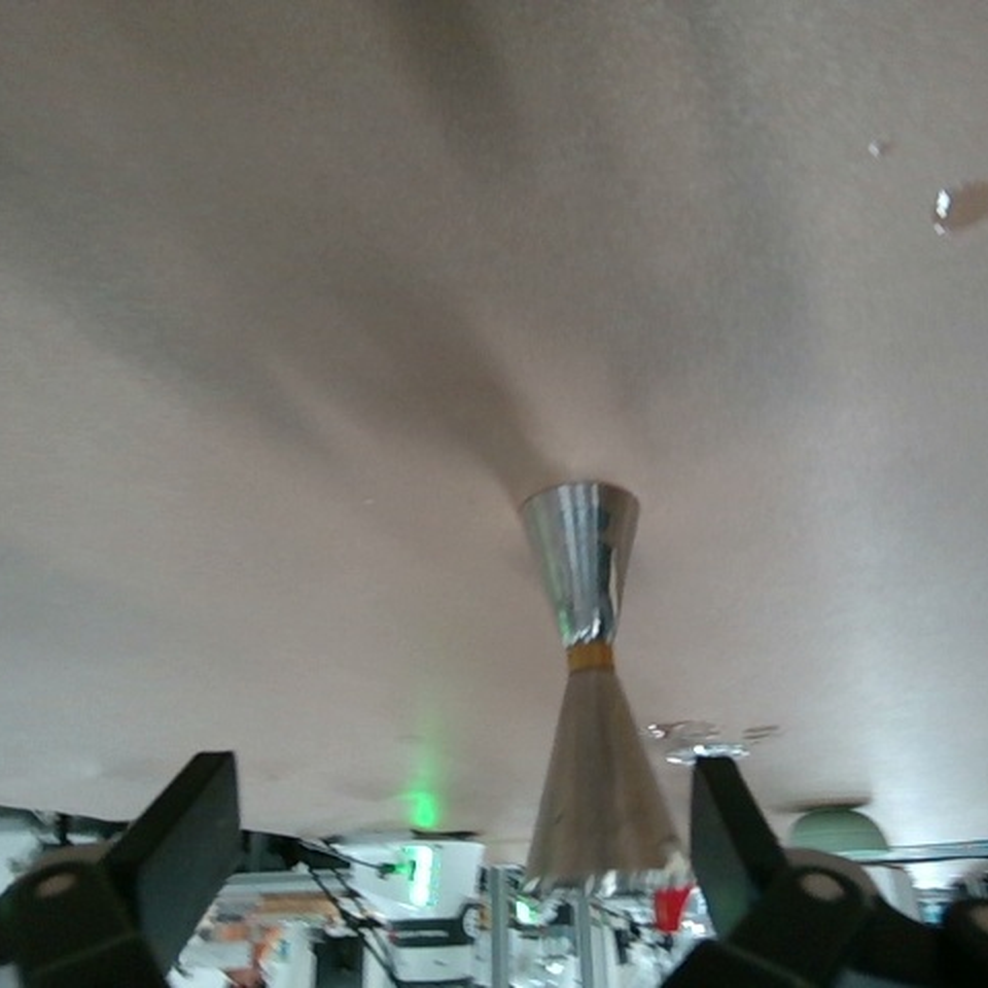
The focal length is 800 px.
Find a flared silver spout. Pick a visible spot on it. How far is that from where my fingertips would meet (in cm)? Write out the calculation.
Where the fingertips would meet: at (464, 804), depth ≈ 16.4 cm
Flared silver spout: at (606, 832), depth ≈ 20.0 cm
Forward = object depth - fingertip depth = 20.0 - 16.4 = 3.6 cm
Right of the fingertips ≈ 3.3 cm
Down from the fingertips ≈ 2.1 cm
Distance = √(forward² + right² + down²) = √(3.6² + 3.3² + 2.1²) = 5.3 cm
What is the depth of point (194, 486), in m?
0.250
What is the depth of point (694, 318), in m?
0.186
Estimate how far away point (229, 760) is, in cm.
14.8
